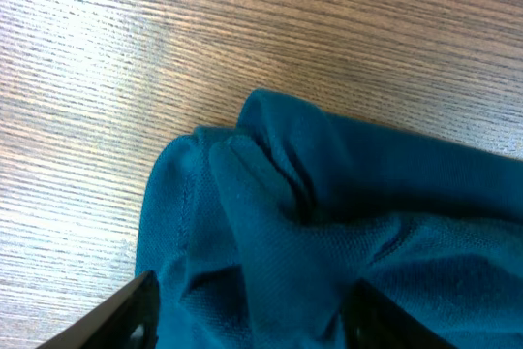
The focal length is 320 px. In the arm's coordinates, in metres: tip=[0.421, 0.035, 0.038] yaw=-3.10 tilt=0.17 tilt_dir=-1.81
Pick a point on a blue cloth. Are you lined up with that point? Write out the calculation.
Blue cloth: at (306, 200)
Going straight down, the gripper lands at: (247, 265)
Offset right in the picture ≈ 0.024 m
Offset up in the picture ≈ 0.016 m
Picture right, in the arm's axes = (cos(yaw), sin(yaw)) = (cos(-3.10), sin(-3.10)) = (-0.999, -0.042)
Picture up, in the arm's axes = (-sin(yaw), cos(yaw)) = (0.042, -0.999)
Move = offset right × picture right + offset up × picture up = 0.024 × (-0.999, -0.042) + 0.016 × (0.042, -0.999) = (-0.023, -0.017) m
Goal = tip + move = (0.421, 0.035) + (-0.023, -0.017) = (0.398, 0.018) m
Distance to move = √((-0.023)² + (-0.017)²) = 0.029 m
Lined up (within 0.02 m)? 0.029 ≥ 0.02, so no
